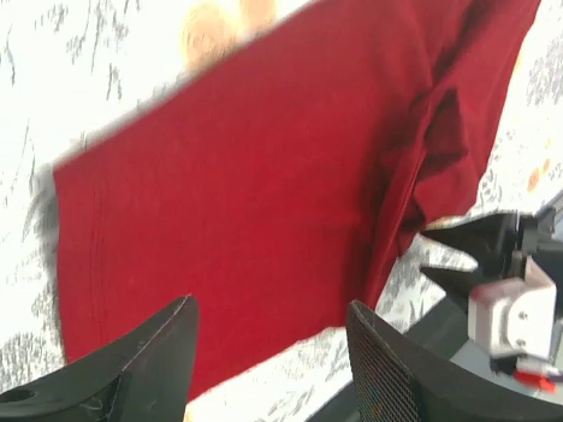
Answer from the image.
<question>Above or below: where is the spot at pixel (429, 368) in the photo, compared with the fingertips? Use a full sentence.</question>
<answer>The spot at pixel (429, 368) appears below the fingertips in the photo.</answer>
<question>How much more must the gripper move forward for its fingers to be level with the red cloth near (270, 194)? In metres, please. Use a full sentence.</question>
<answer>Along the gripper's pointing direction, the red cloth near (270, 194) lies ahead of the fingertips by 0.150 metres.</answer>
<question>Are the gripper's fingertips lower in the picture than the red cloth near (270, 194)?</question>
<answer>Yes.</answer>
